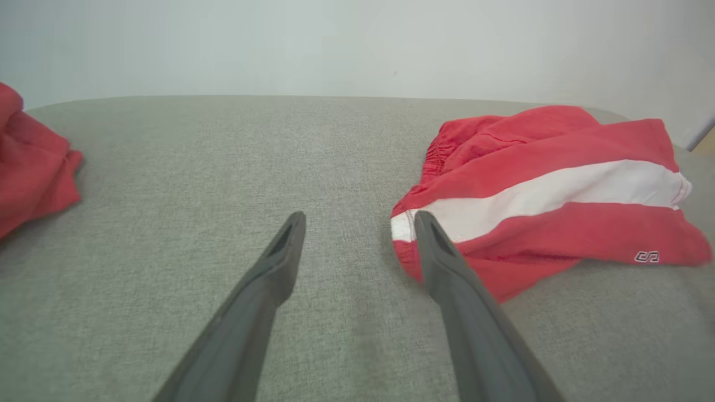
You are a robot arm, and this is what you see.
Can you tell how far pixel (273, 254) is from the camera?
roughly 8.8 cm
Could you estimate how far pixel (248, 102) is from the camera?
roughly 34.9 cm
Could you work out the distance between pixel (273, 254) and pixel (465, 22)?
roughly 65.8 cm
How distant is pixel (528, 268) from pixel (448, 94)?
roughly 57.1 cm
